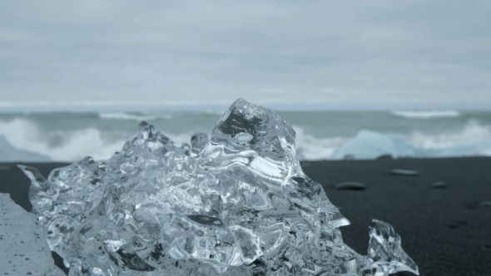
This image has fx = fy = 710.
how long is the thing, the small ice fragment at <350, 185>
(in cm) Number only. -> 17
